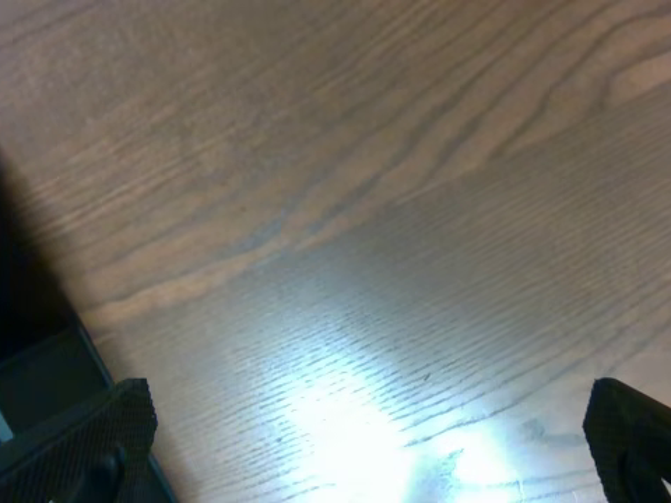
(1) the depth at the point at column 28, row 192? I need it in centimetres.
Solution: Approx. 31.6 cm
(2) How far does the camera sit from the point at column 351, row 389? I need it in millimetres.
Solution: Approx. 322 mm
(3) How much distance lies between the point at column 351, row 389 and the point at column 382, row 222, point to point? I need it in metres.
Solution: Approx. 0.121 m
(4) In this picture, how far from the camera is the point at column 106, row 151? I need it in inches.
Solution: Approx. 12.0 in
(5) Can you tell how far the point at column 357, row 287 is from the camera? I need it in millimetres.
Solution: Approx. 307 mm
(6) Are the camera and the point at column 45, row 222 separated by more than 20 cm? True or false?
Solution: True
